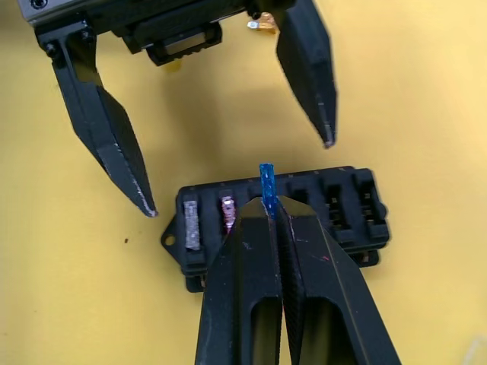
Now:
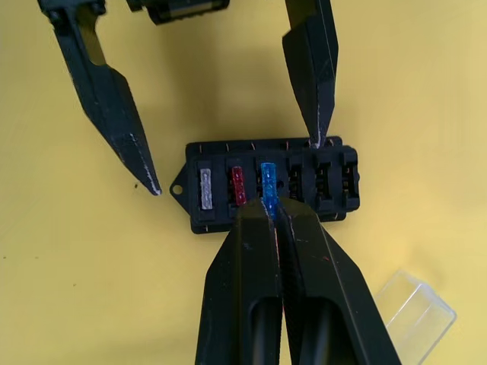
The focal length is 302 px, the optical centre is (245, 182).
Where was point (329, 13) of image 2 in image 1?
[318, 21]
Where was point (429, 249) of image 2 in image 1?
out of view
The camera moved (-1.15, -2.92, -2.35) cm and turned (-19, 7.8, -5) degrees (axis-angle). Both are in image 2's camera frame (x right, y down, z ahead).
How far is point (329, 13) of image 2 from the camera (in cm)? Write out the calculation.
In image 1: (318, 21)
Lens distortion: small
With the camera's turn undone = (318, 21) rotated by (19, -7.8, 5) degrees = (312, -125)
Disparity in y = -125 - 13 = -138 px
Pixels from centre = -125 - 182 = -307 px
Depth = (focal length * move down - pixels from centre * move ahead) / disparity = (302 * (-2.92) - (-307) * (-2.35)) / (-138) = (-881.84 - 721.45) / (-138) = -1603.29 / (-138) = 11.6 cm
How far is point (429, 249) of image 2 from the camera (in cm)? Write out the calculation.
In image 1: out of view, so can't triangulate
Depth by eye ~ 19.6 cm
